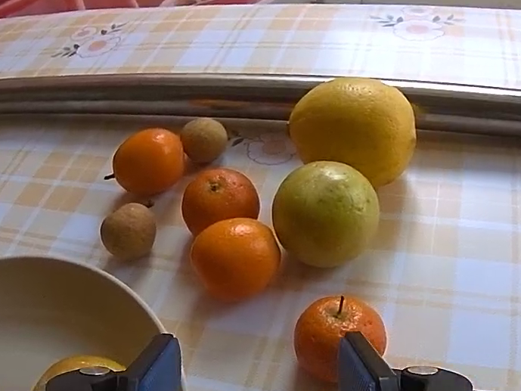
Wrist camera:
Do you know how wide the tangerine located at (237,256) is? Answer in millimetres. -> approximately 37 millimeters
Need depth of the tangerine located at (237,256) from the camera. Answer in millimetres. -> approximately 240 millimeters
